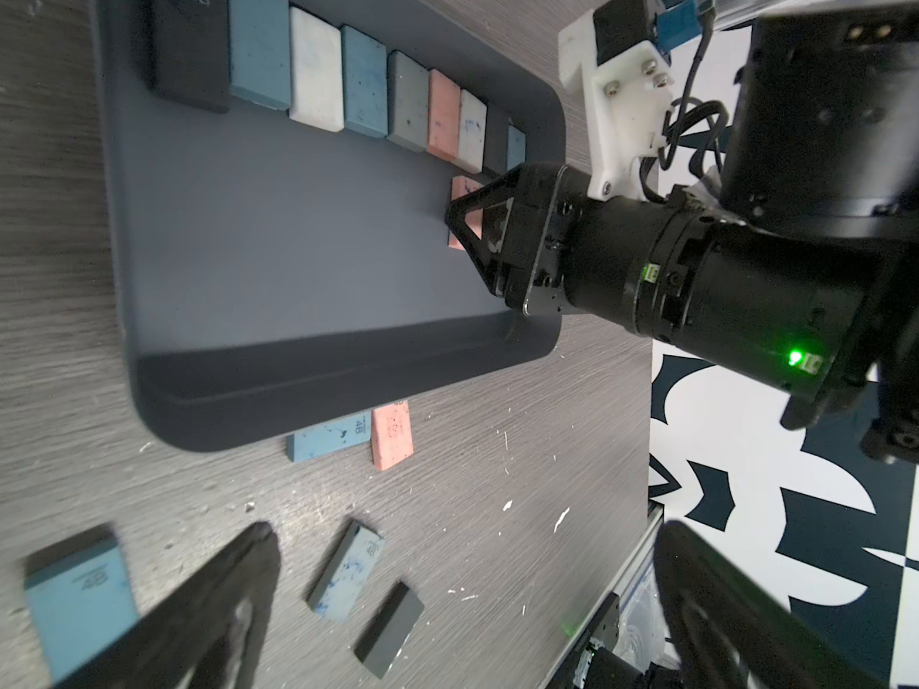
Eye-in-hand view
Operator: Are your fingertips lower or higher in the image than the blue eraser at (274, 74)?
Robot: lower
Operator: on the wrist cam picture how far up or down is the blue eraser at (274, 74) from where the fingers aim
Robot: 10.2 centimeters up
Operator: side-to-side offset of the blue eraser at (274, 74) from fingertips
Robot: 8.1 centimeters left
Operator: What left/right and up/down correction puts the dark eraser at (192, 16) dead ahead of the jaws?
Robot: 10.2 centimeters left / 11.9 centimeters up
